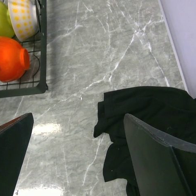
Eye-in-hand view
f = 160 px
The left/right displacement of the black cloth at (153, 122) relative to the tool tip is 16.4 cm to the right.
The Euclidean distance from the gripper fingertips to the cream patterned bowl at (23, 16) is 34.8 cm.
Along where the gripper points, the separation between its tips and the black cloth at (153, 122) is 10.7 cm.
